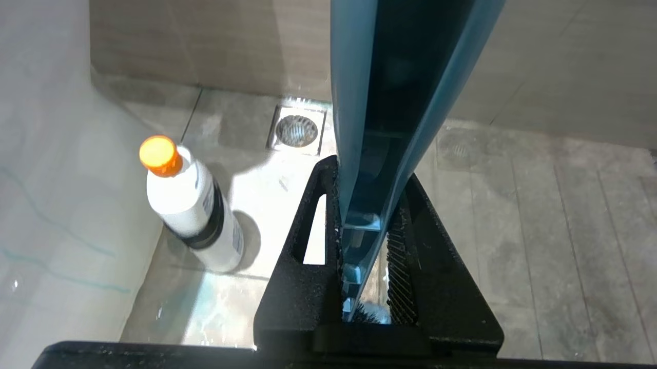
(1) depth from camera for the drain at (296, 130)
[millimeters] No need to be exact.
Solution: 642 mm
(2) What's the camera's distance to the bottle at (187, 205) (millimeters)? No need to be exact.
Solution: 325 mm
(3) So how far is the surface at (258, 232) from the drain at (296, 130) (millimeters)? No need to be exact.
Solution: 217 mm
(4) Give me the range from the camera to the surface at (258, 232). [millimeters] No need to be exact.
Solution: 541 mm
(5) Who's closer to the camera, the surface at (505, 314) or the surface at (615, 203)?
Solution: The surface at (505, 314)
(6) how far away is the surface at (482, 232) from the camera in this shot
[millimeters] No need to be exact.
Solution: 558 mm
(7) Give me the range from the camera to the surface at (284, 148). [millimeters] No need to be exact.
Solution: 618 mm
